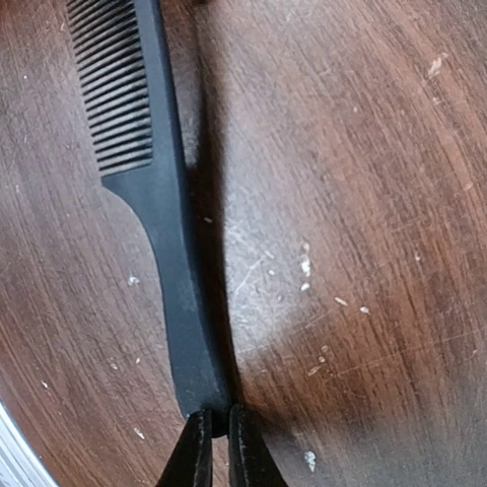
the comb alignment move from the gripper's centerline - 27 millimeters to the left / 105 millimeters up
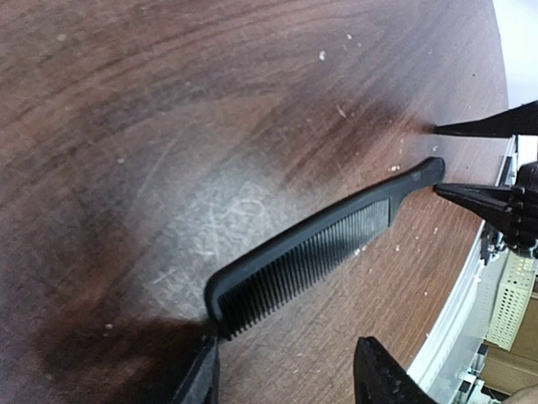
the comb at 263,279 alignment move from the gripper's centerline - 8 millimeters to the left / 14 millimeters up
